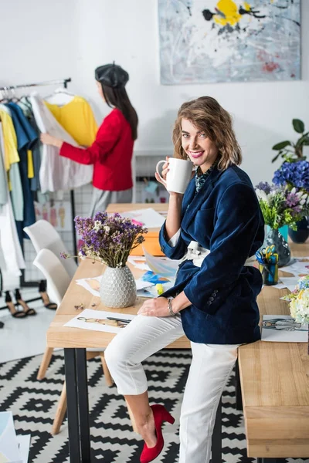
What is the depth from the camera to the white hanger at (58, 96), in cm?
447.7
